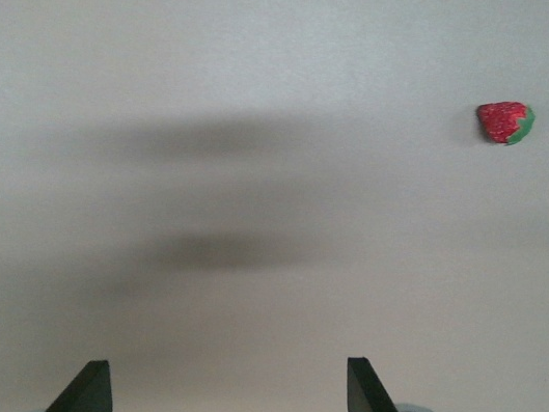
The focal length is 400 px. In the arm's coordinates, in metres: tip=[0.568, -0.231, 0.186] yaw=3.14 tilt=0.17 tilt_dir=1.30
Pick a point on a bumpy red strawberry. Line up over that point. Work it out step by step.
Bumpy red strawberry: pixel (506, 121)
Where the gripper would land: (252, 222)
Offset right in the image ≈ 0.196 m
Offset up in the image ≈ 0.085 m
Image right, in the arm's axes = (cos(yaw), sin(yaw)) = (cos(3.14), sin(3.14)) = (-1.000, 0.002)
Image up, in the arm's axes = (-sin(yaw), cos(yaw)) = (-0.002, -1.000)
Move = offset right × image right + offset up × image up = 0.196 × (-1.000, 0.002) + 0.085 × (-0.002, -1.000) = (-0.196, -0.085) m
Goal = tip + move = (0.568, -0.231) + (-0.196, -0.085) = (0.372, -0.316) m
Distance to move = √((-0.196)² + (-0.085)²) = 0.214 m
Lined up already (within 0.02 m)? 0.214 ≥ 0.02, so no
